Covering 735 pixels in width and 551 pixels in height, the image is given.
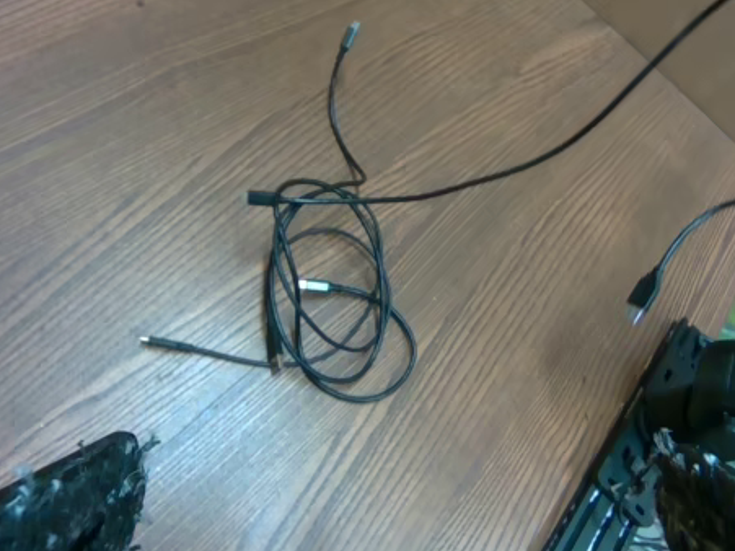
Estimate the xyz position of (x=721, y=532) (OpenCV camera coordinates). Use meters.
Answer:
(0.053, 0.038, 0.074)

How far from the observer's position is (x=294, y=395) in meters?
0.459

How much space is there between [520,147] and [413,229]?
0.688 ft

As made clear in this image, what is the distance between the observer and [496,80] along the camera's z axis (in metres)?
0.704

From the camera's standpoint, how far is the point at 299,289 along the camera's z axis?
1.635ft

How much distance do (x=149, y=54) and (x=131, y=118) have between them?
0.086 metres

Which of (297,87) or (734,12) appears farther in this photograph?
(734,12)

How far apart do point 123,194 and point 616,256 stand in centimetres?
54.8

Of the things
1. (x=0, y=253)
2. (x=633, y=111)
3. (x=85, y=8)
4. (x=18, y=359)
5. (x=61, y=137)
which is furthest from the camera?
(x=633, y=111)

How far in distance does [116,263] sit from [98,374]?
0.314 feet

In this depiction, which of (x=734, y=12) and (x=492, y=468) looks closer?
(x=492, y=468)

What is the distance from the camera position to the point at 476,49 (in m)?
0.718

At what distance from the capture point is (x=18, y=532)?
69mm

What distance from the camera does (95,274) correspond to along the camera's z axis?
457 mm

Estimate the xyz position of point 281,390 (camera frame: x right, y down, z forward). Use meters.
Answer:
(-0.073, 0.098, 0.458)

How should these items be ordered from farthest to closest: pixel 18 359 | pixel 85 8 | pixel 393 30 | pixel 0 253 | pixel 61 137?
pixel 393 30, pixel 85 8, pixel 61 137, pixel 0 253, pixel 18 359

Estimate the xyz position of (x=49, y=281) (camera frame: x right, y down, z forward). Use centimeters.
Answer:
(-25.6, 0.5, 44.6)

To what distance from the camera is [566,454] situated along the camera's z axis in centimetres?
50.5

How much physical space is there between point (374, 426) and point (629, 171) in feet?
1.673

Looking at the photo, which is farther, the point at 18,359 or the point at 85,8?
the point at 85,8

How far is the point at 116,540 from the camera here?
0.091 metres

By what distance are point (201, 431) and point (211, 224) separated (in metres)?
0.187

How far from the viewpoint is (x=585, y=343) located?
56.6 centimetres
